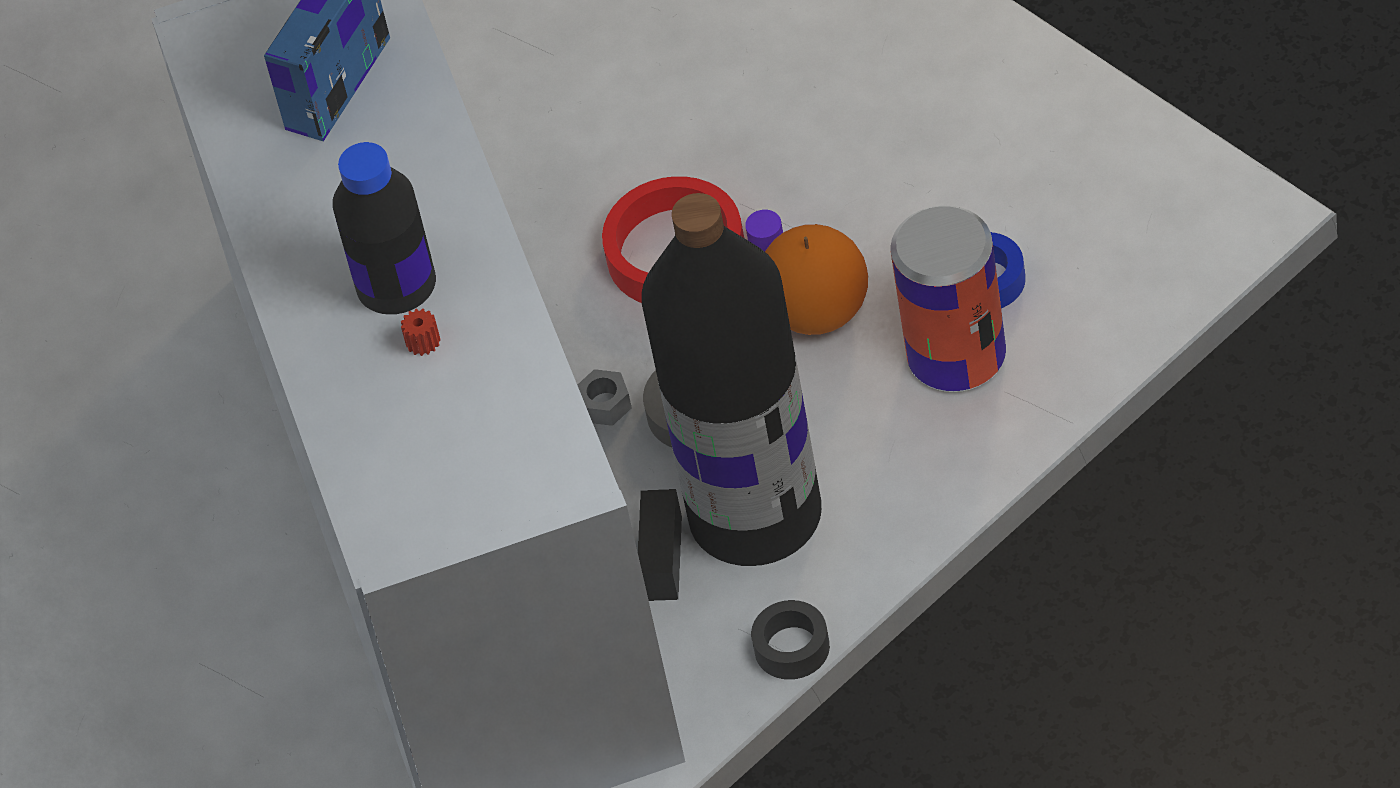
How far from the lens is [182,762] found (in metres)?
3.433

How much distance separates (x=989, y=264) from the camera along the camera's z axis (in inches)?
136.00

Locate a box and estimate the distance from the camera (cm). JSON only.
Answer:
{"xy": [324, 60], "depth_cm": 333.4}

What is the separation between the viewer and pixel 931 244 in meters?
3.457

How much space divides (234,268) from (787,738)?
0.986 metres

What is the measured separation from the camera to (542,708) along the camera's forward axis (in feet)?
10.805

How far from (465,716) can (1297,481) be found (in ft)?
4.304

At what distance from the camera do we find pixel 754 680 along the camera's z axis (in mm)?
3417

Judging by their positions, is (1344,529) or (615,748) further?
(1344,529)

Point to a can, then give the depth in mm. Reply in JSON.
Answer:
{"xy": [948, 298], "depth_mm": 3451}

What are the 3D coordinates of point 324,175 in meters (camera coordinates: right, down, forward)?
(-0.235, -0.137, 3.350)

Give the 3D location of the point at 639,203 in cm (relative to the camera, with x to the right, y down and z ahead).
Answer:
(-4.1, -13.0, 364.2)

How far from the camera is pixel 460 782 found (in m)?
3.325

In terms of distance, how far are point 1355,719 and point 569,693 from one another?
1151 millimetres

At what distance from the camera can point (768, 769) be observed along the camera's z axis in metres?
4.308

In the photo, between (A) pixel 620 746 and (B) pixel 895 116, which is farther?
(B) pixel 895 116

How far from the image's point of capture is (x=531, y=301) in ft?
10.725

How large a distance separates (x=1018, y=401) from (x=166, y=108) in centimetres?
66.8

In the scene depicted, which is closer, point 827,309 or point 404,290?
point 404,290
